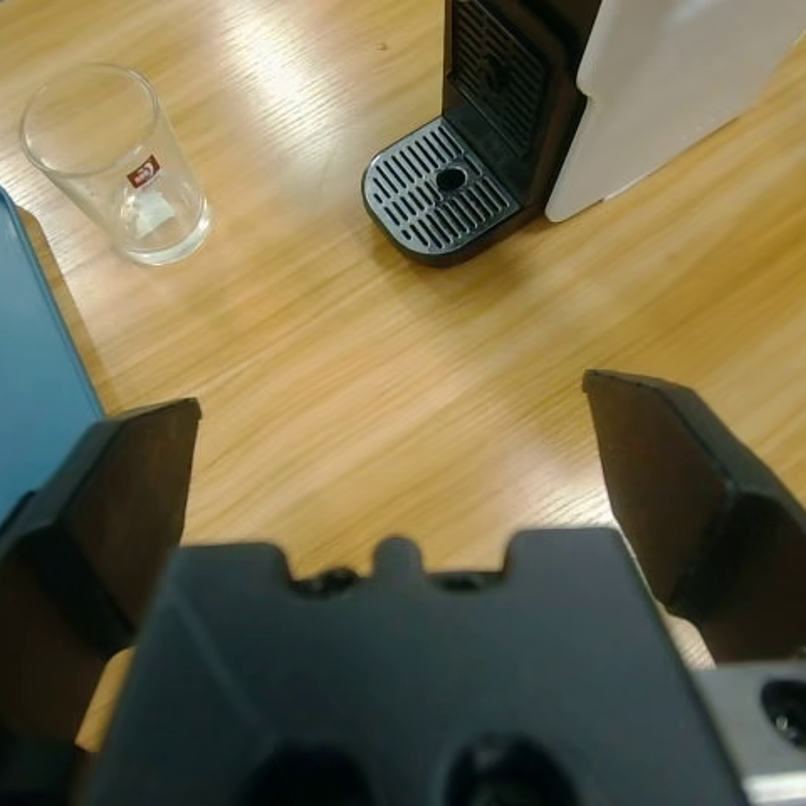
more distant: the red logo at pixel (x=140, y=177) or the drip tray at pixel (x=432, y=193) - The drip tray.
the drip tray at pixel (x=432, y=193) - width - 3 inches.
